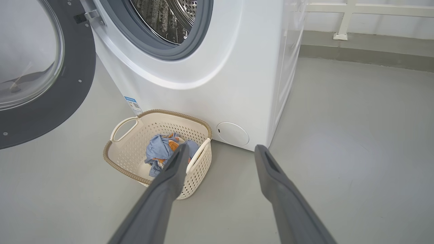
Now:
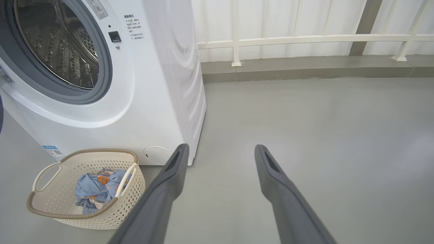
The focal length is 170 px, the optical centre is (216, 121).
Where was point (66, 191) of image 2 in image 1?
[139, 146]
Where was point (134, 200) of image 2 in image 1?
[199, 176]
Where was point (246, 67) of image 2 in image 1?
[353, 42]
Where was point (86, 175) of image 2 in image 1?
[158, 136]
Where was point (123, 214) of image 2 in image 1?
[187, 189]
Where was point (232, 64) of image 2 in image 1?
[335, 36]
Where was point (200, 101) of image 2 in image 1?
[290, 78]
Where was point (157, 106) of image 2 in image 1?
[253, 77]
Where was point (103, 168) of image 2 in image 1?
[174, 132]
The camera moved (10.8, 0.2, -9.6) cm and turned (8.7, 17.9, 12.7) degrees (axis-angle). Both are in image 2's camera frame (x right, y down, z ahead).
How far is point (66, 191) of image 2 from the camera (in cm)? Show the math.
Match in image 1: (139, 146)
Lens distortion: too large to triangulate
Depth ~ 53.2 cm
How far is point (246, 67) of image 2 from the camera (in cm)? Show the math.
Match in image 1: (353, 42)
Lens distortion: too large to triangulate
Depth ~ 116.9 cm
